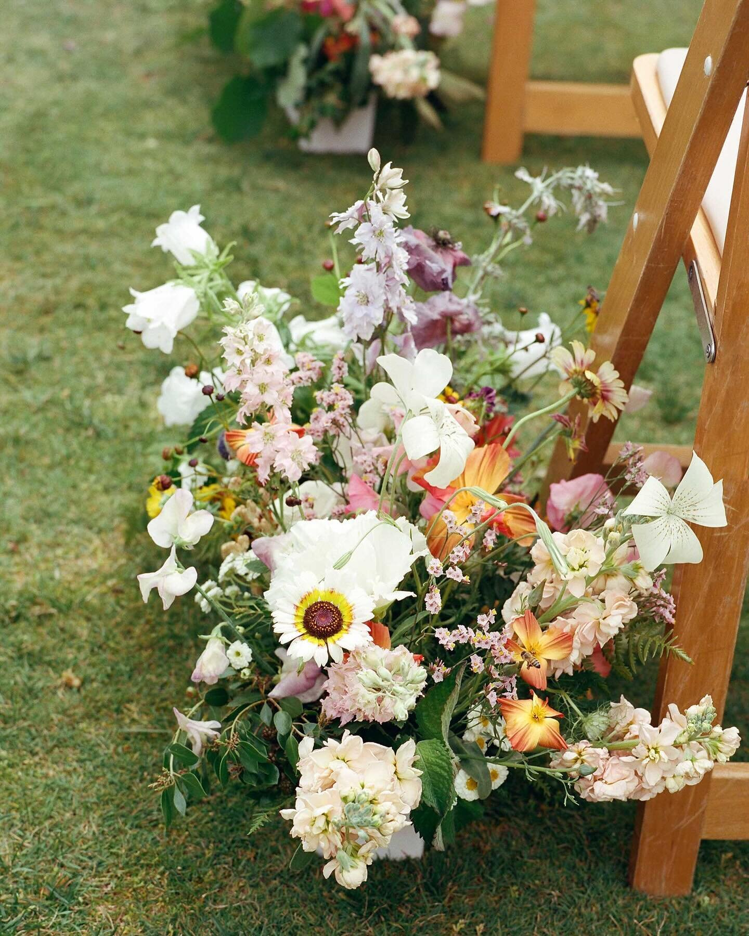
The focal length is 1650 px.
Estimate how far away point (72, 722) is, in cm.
137.4
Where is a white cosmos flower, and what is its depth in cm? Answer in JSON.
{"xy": [363, 551], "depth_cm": 110.4}
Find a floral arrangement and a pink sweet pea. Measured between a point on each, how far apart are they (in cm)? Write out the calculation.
Floral arrangement: pixel (407, 544), depth ≈ 110.6 cm
Pink sweet pea: pixel (575, 500), depth ≈ 126.9 cm
Gap across the image ≈ 13.5 cm
Depth gap = 126.9 - 110.6 = 16.3 cm
Distance = √(gap across the image² + depth gap²) = √(13.5² + 16.3²) = 21.2 cm
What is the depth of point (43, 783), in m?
1.317
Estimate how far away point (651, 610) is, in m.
1.175
